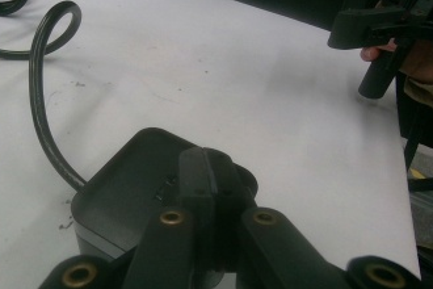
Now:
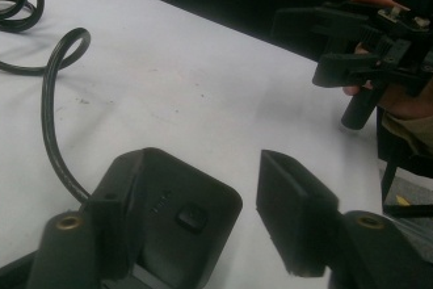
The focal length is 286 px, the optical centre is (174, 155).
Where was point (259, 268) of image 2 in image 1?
hidden
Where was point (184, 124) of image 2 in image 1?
[188, 102]
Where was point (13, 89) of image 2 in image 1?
[4, 75]
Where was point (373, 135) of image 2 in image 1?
[393, 105]
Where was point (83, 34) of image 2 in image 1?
[71, 8]
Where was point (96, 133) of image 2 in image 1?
[94, 117]
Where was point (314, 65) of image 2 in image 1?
[326, 33]
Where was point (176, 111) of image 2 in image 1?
[179, 89]
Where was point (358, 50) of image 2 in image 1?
[379, 7]
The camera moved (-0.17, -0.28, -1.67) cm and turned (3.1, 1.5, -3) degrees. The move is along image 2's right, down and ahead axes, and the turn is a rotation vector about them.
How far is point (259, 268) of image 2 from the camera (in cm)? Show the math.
Same point in image 1: hidden, so can't triangulate
Depth by eye ≈ 18.0 cm
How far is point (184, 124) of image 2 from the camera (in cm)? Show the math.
Same point in image 1: (188, 102)
Lens distortion: small
Corrected for the turn = (188, 102) rotated by (-3.1, -1.5, 3) degrees = (183, 119)
Disparity in y = 119 - 124 = -5 px, too small to triangulate
Depth by eye ≈ 26.7 cm
